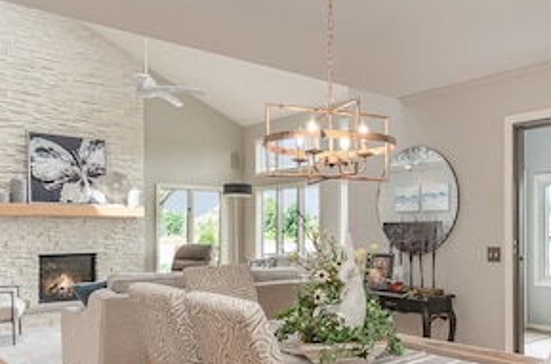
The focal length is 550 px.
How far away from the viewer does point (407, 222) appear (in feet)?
15.9

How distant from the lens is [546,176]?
6.50m

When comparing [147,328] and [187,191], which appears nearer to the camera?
[147,328]

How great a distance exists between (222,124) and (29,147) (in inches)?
123

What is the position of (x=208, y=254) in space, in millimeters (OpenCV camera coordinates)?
(-985, 1178, 9137)

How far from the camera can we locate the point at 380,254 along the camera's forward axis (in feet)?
17.2

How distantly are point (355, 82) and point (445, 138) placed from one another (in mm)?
878

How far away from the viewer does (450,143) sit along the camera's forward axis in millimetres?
4469

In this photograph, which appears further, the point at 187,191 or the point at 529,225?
the point at 187,191

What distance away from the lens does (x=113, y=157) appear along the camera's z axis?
9.31 metres

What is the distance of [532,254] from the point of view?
21.3ft

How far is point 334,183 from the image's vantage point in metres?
6.99

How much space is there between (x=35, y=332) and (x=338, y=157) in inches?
227

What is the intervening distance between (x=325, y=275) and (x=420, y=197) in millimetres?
2783

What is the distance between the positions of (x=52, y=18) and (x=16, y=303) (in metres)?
4.33

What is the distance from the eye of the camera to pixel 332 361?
206 centimetres

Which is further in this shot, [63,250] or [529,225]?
[63,250]

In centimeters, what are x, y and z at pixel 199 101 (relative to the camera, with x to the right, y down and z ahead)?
(-122, -136, 1035)

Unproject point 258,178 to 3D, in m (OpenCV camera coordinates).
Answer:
(-0.23, -0.04, 10.08)

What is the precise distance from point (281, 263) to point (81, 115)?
152 inches

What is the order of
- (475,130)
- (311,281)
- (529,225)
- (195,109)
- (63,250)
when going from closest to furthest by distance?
1. (311,281)
2. (475,130)
3. (529,225)
4. (63,250)
5. (195,109)

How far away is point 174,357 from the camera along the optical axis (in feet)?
6.98

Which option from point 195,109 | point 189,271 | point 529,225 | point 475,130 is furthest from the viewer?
point 195,109
